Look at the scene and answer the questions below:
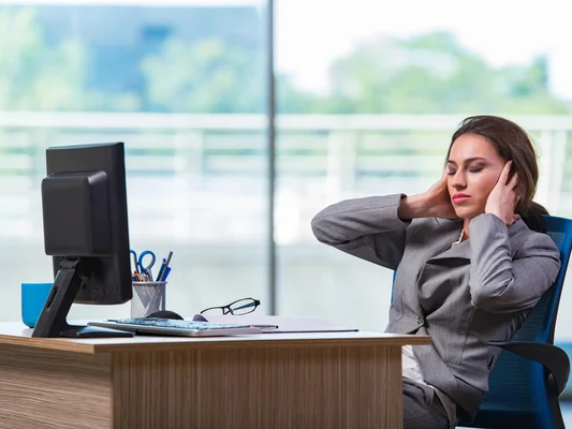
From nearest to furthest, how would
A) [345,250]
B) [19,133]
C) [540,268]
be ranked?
[540,268]
[345,250]
[19,133]

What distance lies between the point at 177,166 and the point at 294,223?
573 mm

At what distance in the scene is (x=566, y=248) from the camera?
158 inches

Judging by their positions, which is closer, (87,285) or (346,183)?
(87,285)

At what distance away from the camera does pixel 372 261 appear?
4640mm

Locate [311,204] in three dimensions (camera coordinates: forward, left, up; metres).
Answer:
(7.51, -0.11, 0.04)

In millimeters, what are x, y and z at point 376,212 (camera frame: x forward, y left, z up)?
(4394, -232, 4)

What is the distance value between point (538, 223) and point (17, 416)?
1.43 m

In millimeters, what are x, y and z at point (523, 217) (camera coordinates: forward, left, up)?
(4214, -586, -7)

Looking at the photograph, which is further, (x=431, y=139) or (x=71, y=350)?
(x=431, y=139)

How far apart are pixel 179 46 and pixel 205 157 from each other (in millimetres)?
492

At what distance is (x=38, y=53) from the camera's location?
7304mm

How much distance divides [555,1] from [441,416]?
4.33 m

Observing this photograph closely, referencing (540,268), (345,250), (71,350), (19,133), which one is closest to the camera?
(71,350)

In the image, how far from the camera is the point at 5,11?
7.28 m

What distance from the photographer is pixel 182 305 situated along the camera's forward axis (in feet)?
24.4

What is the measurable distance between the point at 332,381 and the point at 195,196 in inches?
167

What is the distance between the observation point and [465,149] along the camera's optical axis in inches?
162

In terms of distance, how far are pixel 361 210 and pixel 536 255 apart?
651 millimetres

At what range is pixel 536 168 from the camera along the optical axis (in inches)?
166

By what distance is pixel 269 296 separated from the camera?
24.8 feet

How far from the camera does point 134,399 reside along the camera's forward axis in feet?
9.94

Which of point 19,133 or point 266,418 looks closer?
point 266,418
